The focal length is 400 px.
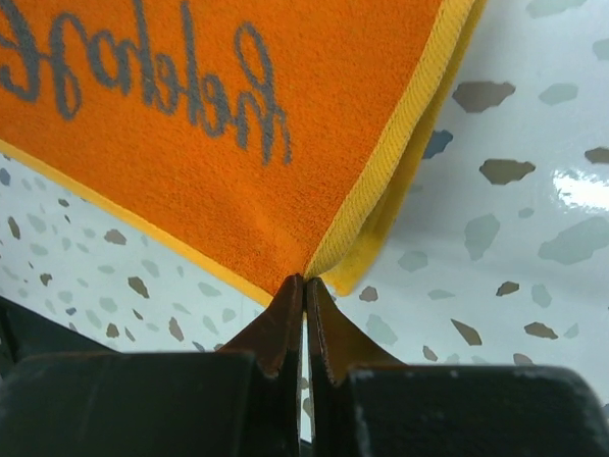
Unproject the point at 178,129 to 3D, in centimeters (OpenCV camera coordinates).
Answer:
(-5.7, -4.5, 18.3)

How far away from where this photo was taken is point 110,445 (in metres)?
0.029

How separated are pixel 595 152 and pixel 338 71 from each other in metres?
0.098

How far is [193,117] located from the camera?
18.0cm

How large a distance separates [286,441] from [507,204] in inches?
5.48

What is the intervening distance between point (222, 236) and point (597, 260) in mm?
155

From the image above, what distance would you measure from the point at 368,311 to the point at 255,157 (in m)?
0.100

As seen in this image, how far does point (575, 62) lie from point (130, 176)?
0.616 feet

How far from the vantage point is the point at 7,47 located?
20.3 centimetres

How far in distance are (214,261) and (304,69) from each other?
0.091m

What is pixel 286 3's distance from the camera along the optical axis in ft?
0.518

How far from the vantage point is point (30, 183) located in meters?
0.290

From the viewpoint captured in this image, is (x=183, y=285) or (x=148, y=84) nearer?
(x=148, y=84)

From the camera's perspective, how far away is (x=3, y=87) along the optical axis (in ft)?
0.681

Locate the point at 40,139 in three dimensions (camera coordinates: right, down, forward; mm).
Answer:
(-136, -46, 207)

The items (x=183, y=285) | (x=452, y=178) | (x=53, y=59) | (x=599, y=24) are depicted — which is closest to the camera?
(x=599, y=24)

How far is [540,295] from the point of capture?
170 mm

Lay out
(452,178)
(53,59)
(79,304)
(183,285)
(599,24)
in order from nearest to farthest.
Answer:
1. (599,24)
2. (452,178)
3. (53,59)
4. (183,285)
5. (79,304)

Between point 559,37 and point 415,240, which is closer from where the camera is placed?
point 559,37

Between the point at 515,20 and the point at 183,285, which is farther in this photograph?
the point at 183,285

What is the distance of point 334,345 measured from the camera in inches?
3.27

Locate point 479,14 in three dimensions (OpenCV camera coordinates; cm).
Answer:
(6.1, -7.4, 13.9)

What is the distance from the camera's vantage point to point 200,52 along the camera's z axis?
174mm
